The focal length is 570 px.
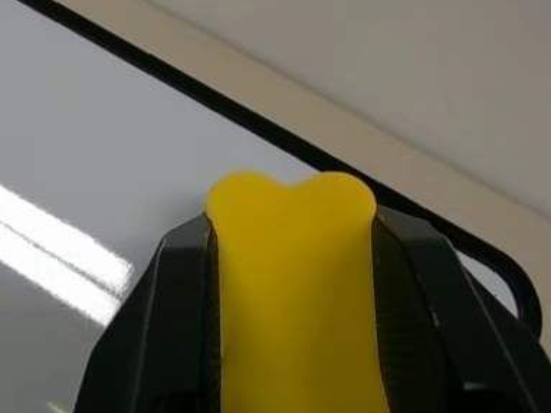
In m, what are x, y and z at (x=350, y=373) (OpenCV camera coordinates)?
(0.011, 0.026, 0.089)

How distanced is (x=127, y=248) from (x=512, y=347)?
73 mm

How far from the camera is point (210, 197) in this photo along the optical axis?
0.318 ft

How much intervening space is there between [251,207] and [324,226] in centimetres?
1.3

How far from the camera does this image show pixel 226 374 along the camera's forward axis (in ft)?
0.290

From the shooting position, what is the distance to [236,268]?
0.093 m

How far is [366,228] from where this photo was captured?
0.096m

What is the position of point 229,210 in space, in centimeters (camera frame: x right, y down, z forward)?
(-0.8, 0.1, 9.6)

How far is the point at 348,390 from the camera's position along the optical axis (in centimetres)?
8.9

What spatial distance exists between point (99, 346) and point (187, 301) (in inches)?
0.45

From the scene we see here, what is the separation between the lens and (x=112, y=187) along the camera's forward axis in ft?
0.385

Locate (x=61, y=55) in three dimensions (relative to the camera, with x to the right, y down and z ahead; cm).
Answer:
(-5.0, -3.6, 12.9)

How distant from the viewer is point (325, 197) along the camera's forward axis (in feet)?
0.320

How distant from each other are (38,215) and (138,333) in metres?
0.057

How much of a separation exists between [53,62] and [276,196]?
0.068 metres

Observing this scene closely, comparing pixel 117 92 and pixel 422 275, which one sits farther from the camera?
pixel 117 92

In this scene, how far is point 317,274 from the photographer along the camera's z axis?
0.093 m

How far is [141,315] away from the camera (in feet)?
0.229
